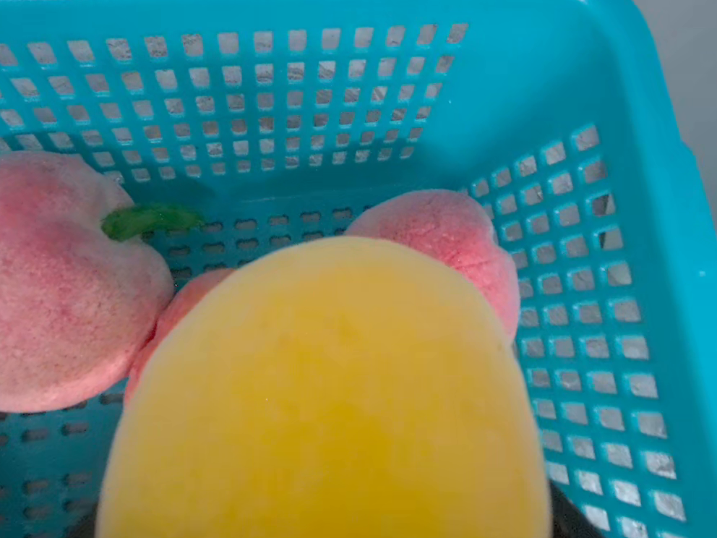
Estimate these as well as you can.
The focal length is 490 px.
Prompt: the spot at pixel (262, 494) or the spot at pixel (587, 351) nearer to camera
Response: spot at pixel (262, 494)

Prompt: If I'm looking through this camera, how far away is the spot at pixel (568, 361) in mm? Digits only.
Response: 178

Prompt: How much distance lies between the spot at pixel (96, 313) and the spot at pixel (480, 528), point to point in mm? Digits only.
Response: 124

